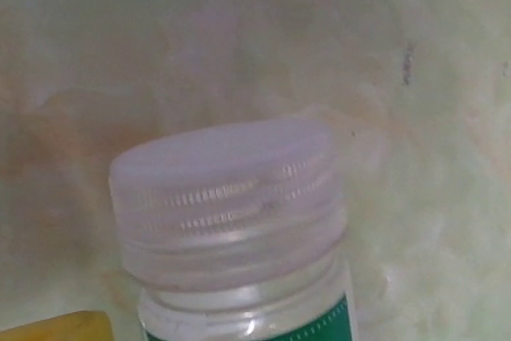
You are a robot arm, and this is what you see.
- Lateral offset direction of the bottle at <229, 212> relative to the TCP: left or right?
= left
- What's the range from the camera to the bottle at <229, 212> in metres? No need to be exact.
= 0.08
